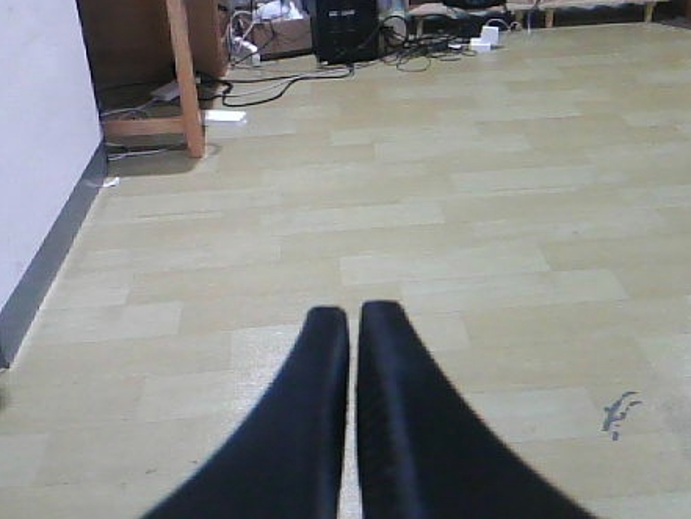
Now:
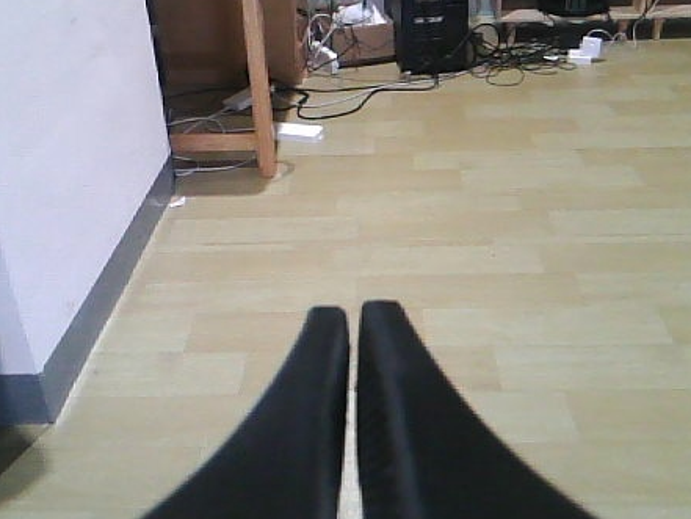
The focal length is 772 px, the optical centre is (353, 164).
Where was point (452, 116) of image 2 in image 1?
[365, 99]
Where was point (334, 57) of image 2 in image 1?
[255, 50]
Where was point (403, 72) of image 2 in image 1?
[320, 63]
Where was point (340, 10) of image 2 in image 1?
[259, 7]
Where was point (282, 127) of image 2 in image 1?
[208, 114]
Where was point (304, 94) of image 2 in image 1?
[228, 85]
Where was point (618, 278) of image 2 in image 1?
[507, 223]
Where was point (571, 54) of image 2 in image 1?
[472, 42]
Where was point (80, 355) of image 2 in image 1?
[29, 310]
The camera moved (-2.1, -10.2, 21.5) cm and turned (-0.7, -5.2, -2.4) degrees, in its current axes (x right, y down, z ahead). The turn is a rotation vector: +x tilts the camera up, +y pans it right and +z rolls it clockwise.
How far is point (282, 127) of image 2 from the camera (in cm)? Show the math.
Match in image 1: (208, 114)
Lens distortion: small
With the camera's turn undone = (208, 114) rotated by (0.7, 5.2, 2.4) degrees = (282, 101)
Disparity in y = 101 - 127 = -26 px
Pixels from centre = 101 - 164 = -63 px
Depth = (focal length * move down - pixels from centre * move ahead) / disparity = (772 * (-10.2) - (-63) * 21.5) / (-26) = (-7874.4 - (-1354.5)) / (-26) = -6519.9 / (-26) = 250.8 cm
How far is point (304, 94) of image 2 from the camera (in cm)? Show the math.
Match in image 1: (228, 85)
Lens distortion: small
With the camera's turn undone = (228, 85) rotated by (0.7, 5.2, 2.4) degrees = (302, 73)
Disparity in y = 73 - 94 = -21 px
Pixels from centre = 73 - 164 = -91 px
Depth = (focal length * move down - pixels from centre * move ahead) / disparity = (772 * (-10.2) - (-91) * 21.5) / (-21) = (-7874.4 - (-1956.5)) / (-21) = -5917.9 / (-21) = 281.8 cm
